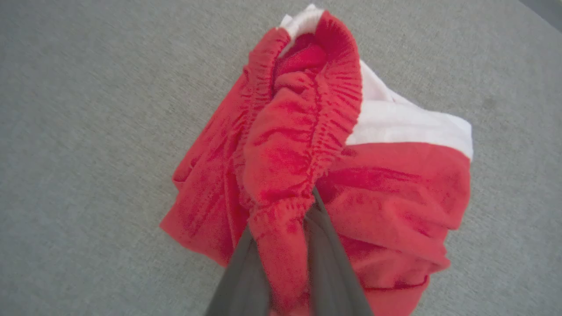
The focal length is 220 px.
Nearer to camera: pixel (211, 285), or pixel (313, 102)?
Pixel (313, 102)

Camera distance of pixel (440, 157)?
10.1 cm

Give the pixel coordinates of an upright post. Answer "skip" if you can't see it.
skip

